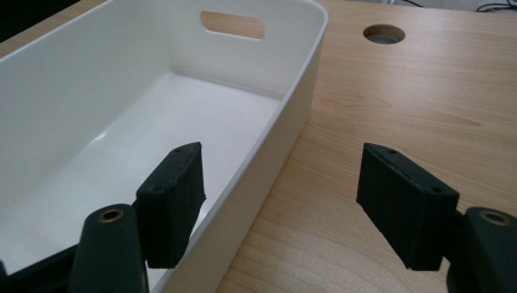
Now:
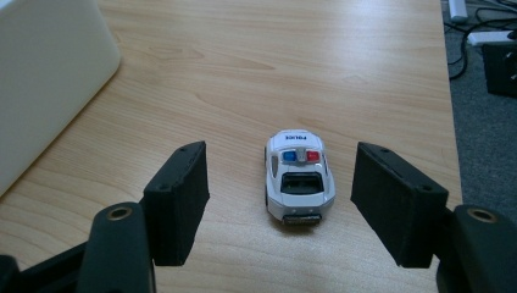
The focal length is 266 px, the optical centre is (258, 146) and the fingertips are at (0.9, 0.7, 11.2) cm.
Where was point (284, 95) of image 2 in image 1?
[508, 157]
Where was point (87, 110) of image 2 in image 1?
[291, 158]
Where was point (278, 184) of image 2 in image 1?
out of view
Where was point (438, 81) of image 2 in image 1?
out of view
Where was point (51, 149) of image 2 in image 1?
[270, 199]
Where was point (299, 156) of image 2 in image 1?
out of view
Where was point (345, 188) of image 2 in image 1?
out of view
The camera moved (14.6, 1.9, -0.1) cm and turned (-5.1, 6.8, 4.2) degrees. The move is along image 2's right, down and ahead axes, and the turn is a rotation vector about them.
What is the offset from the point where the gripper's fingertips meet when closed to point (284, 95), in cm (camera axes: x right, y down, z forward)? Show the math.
Same point in image 1: (508, 157)
Lens distortion: small
Without the rotation = (508, 157) rotated by (5.1, -6.8, -4.2) degrees = (454, 118)
Parallax in x = 454 - 284 = 170 px
Pixels from centre = 454 - 258 = 196 px
Depth = (focal length * move right - pixels from centre * move ahead) / parallax = (266 * 14.6 - 196 * (-0.1)) / 170 = (3883.6 - (-19.6)) / 170 = 3903.2 / 170 = 23.0 cm
Right of the camera = (x - centre x) * depth / focal length = (284 - 258) * 23.0 / 266 = 2.2 cm
Down from the camera = (y - centre y) * depth / focal length = (95 - 146) * 23.0 / 266 = -4.4 cm
Offset = (right, down, depth) - fingertips = (2.2, -4.4, 23.0) - (0.9, 0.7, 11.2) = (1.3, -5.1, 11.8) cm
Between the fingers? no
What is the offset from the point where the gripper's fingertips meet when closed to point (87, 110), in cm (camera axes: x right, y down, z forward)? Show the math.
Same point in image 1: (291, 158)
Lens distortion: small
Without the rotation = (291, 158) rotated by (5.1, -6.8, -4.2) degrees = (259, 133)
Parallax in x = 259 - 87 = 172 px
Pixels from centre = 259 - 258 = 1 px
Depth = (focal length * move right - pixels from centre * move ahead) / parallax = (266 * 14.6 - 1 * (-0.1)) / 172 = (3883.6 - (-0.1)) / 172 = 3883.7 / 172 = 22.6 cm
Right of the camera ~ -14.7 cm
Down from the camera ~ -3.1 cm
Offset = (right, down, depth) - fingertips = (-14.7, -3.1, 22.6) - (0.9, 0.7, 11.2) = (-15.6, -3.8, 11.4) cm
Between the fingers? no
